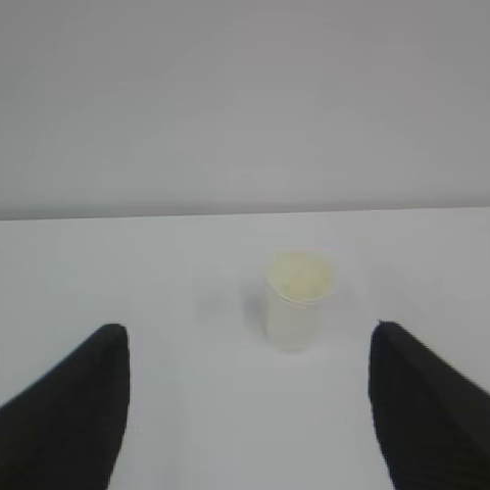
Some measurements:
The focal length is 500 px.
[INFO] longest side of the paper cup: 10.2cm
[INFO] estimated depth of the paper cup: 50.9cm
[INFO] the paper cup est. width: 5.2cm
